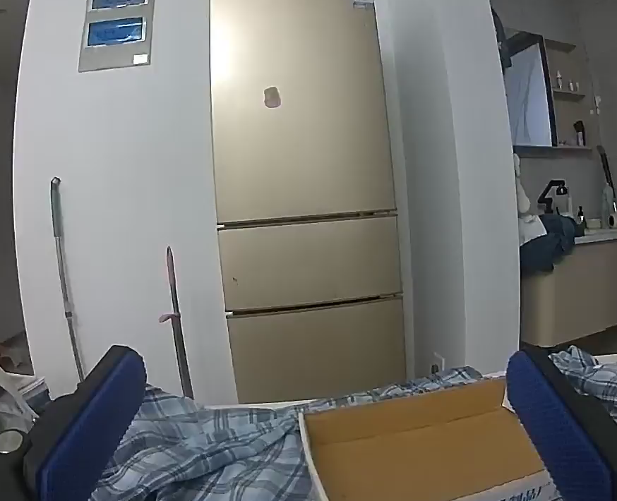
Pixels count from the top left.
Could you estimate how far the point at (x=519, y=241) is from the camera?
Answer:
~1.45 metres
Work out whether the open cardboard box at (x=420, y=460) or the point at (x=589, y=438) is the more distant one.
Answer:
the open cardboard box at (x=420, y=460)
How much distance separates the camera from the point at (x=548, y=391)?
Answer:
~0.08 metres
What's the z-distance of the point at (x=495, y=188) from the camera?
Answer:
~1.39 metres
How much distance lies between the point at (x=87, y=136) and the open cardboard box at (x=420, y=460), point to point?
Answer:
~1.70 metres
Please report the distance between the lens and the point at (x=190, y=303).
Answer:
~1.67 metres
